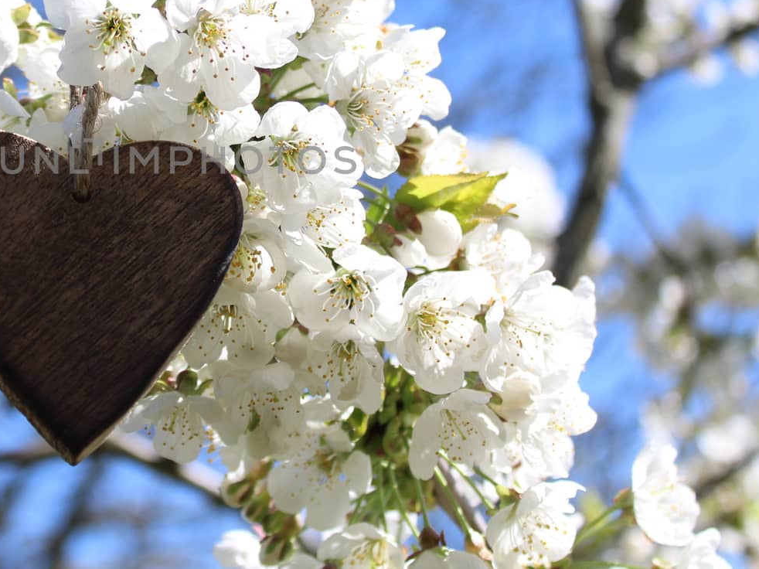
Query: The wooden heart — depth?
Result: 32.4 centimetres
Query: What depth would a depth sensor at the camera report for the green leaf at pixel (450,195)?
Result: 36.0 centimetres
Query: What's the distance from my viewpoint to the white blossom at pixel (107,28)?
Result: 33.0 centimetres
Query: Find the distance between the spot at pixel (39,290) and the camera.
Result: 32.3 centimetres
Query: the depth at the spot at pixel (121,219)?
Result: 32.9 centimetres
